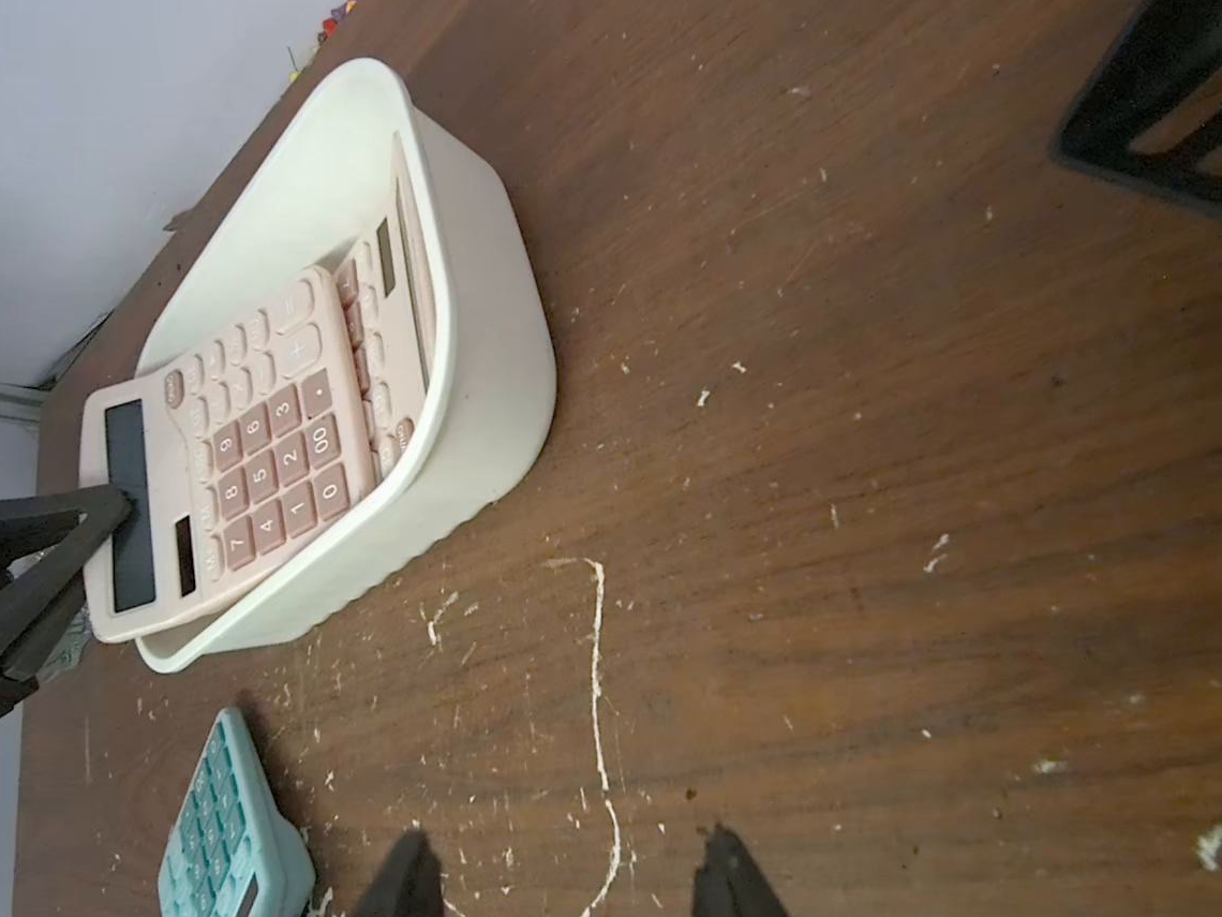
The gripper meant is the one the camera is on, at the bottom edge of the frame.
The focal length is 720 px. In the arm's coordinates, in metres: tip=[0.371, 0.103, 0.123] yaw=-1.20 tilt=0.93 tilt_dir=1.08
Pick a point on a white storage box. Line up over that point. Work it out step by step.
White storage box: pixel (314, 193)
Going straight down, the gripper lands at: (869, 759)
Error right in the image ~ -0.193 m
Error up in the image ~ 0.193 m
Image right, in the arm's axes = (cos(yaw), sin(yaw)) = (cos(-1.20), sin(-1.20)) = (0.362, -0.932)
Image up, in the arm's axes = (-sin(yaw), cos(yaw)) = (0.932, 0.362)
Move = error right * image right + error up * image up = -0.193 * (0.362, -0.932) + 0.193 * (0.932, 0.362) = (0.110, 0.250) m
New position = tip + move = (0.371, 0.103) + (0.110, 0.250) = (0.481, 0.353) m
Length of the move = sqrt(0.110**2 + 0.250**2) = 0.273 m
Already lined up (within 0.02 m)? 0.273 >= 0.02, so no
